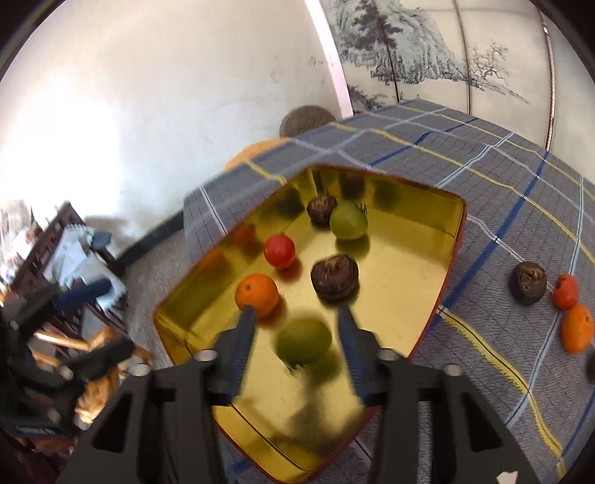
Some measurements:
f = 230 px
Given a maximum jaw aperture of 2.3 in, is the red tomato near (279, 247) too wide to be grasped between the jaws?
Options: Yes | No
No
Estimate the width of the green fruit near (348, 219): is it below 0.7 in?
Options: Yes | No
No
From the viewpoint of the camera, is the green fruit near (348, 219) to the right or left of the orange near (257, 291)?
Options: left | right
right
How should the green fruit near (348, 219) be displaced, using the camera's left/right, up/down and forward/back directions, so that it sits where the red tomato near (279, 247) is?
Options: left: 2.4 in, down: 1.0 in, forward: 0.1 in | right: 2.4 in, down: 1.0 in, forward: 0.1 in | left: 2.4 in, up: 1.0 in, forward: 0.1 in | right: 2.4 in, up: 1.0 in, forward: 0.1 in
left: 2.4 in, down: 1.0 in, forward: 0.1 in
